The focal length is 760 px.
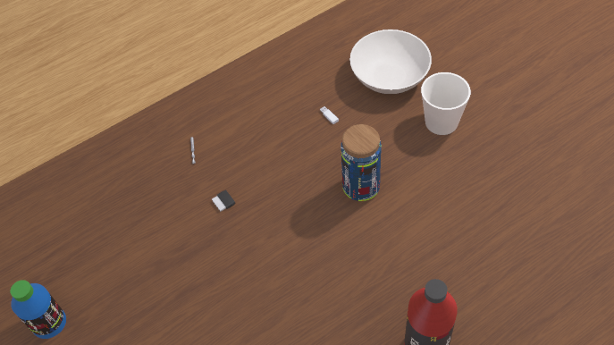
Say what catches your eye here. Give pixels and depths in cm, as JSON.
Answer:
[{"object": "bowl", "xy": [391, 61], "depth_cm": 152.6}, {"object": "cup", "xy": [444, 96], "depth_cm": 142.5}, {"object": "bottle", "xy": [37, 309], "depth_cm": 116.6}]

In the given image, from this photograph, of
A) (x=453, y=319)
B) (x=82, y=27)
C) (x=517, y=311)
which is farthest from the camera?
(x=82, y=27)

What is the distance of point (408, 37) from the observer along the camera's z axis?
1506 millimetres

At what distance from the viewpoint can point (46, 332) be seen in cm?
121.7

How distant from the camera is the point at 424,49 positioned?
148.3 cm

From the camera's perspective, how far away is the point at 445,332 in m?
1.059

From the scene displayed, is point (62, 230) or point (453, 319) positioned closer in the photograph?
point (453, 319)

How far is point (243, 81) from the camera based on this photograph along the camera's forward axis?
5.005ft

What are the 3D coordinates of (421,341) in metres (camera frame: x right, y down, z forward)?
(0.165, 0.245, 1.087)

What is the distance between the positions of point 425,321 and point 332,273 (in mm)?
259

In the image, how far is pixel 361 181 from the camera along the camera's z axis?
1290 mm

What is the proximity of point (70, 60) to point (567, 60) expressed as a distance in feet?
5.916

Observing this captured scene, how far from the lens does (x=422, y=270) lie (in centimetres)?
126.1

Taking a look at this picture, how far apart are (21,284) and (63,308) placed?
12.6 cm

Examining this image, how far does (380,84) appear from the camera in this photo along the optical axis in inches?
58.81

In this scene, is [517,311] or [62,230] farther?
[62,230]

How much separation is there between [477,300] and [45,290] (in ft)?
2.248

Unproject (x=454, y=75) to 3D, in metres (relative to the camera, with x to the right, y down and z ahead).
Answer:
(0.270, -0.177, 1.382)
